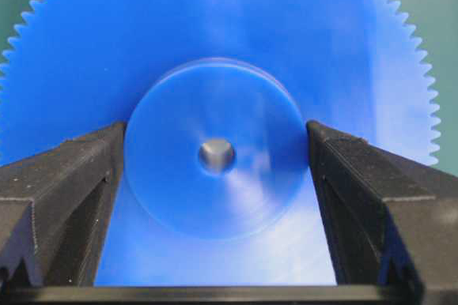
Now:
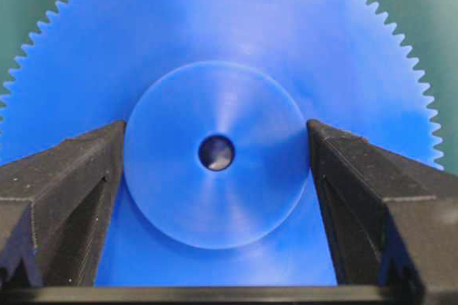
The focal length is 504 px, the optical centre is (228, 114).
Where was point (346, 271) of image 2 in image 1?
on the gripper
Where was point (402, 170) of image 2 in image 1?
on the gripper
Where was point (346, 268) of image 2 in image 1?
on the gripper
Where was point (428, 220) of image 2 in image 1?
on the gripper
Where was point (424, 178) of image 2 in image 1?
on the gripper
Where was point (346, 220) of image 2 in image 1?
on the gripper
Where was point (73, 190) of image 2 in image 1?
on the gripper
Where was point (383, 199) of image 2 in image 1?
on the gripper
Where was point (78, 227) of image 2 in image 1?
on the gripper
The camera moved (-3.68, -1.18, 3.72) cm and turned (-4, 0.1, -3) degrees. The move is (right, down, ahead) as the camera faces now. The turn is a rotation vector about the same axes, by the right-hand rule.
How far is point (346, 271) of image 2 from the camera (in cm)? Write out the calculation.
Match in image 1: it moves with the camera, so can't triangulate
Depth by eye ≈ 13.0 cm
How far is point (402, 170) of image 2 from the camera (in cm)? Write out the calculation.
Match in image 1: it moves with the camera, so can't triangulate
Depth by eye ≈ 11.2 cm
